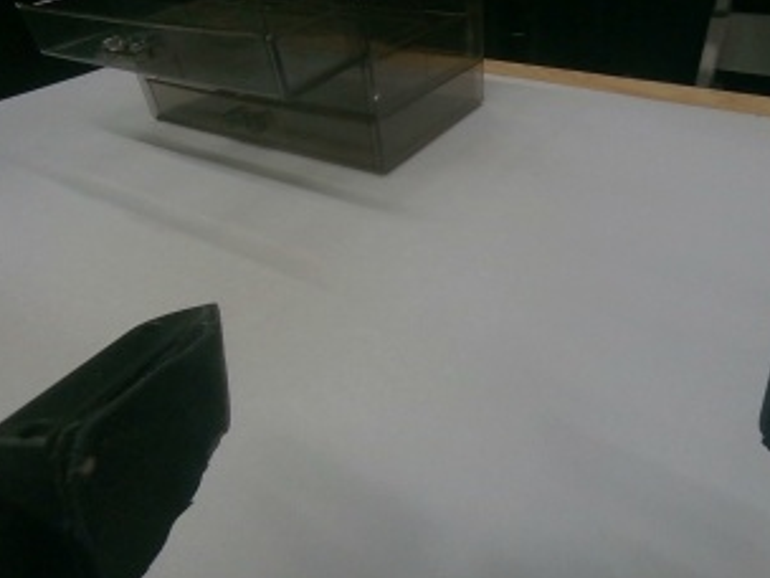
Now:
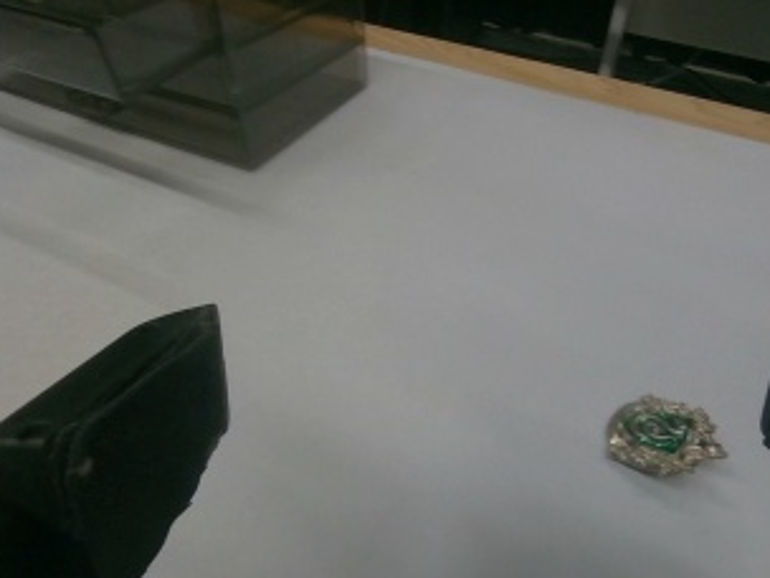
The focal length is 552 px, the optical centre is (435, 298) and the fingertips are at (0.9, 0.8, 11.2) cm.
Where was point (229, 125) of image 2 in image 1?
[365, 133]
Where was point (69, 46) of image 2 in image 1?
[247, 56]
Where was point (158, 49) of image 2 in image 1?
[318, 57]
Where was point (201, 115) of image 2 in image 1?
[341, 125]
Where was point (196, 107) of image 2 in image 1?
[337, 118]
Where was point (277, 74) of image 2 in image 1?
[412, 84]
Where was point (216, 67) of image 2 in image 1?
[361, 76]
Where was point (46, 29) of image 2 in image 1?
[231, 41]
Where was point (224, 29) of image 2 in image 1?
[371, 41]
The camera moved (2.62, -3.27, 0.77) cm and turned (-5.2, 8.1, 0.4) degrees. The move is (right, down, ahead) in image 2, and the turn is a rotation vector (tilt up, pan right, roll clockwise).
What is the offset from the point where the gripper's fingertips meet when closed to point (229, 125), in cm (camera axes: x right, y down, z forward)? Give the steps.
Same point in image 1: (365, 133)
Lens distortion: small
With the camera's turn undone = (365, 133) rotated by (5.2, -8.1, -0.4) degrees = (279, 72)
Disparity in y = 72 - 125 = -53 px
Pixels from centre = 72 - 298 = -226 px
Depth = (focal length * move down - pixels from centre * move ahead) / disparity = (552 * (-3.27) - (-226) * 0.77) / (-53) = (-1805.04 - (-174.02)) / (-53) = -1631.02 / (-53) = 30.8 cm
Right of the camera ~ -11.7 cm
Down from the camera ~ -9.7 cm
Offset = (right, down, depth) - fingertips = (-11.7, -9.7, 30.8) - (0.9, 0.8, 11.2) = (-12.6, -10.5, 19.6) cm
Between the fingers? no
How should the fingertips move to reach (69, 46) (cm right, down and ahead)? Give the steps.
Same point in image 1: (247, 56)
Lens distortion: small
With the camera's turn undone = (247, 56) rotated by (5.2, -8.1, -0.4) degrees = (141, -23)
Disparity in x = 141 - 69 = 72 px
Pixels from centre = 141 - 435 = -294 px
Depth = (focal length * move right - pixels from centre * move ahead) / disparity = (552 * 2.62 - (-294) * 0.77) / 72 = (1446.24 - (-226.38)) / 72 = 1672.62 / 72 = 23.2 cm
Right of the camera ~ -15.6 cm
Down from the camera ~ -10.7 cm
Offset = (right, down, depth) - fingertips = (-15.6, -10.7, 23.2) - (0.9, 0.8, 11.2) = (-16.5, -11.5, 12.0) cm
Between the fingers? no
